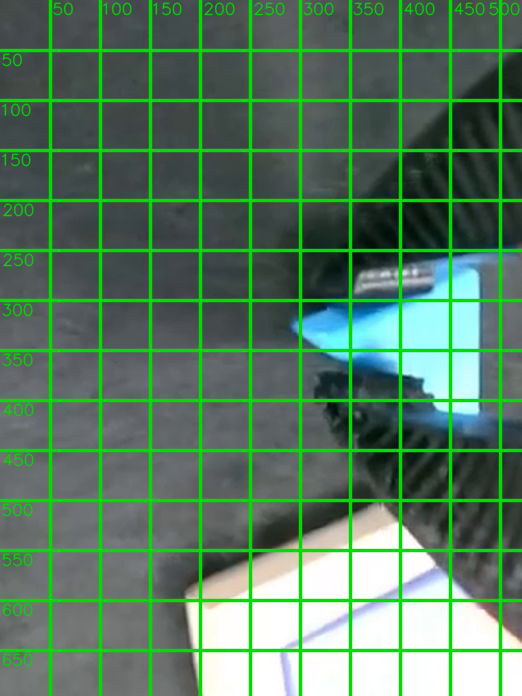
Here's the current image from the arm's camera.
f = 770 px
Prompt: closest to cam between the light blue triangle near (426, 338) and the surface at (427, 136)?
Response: the surface at (427, 136)

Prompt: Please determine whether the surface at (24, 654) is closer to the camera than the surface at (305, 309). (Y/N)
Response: Y

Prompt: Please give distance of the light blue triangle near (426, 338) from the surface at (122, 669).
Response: 7.2cm

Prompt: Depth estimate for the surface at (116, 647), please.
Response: 12.4cm

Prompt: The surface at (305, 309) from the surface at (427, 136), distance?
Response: 4.3cm

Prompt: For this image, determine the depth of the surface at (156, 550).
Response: 12.5cm

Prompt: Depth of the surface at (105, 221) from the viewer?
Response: 11.4cm

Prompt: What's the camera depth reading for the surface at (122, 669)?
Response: 12.5cm

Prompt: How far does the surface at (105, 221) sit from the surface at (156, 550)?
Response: 5.3cm

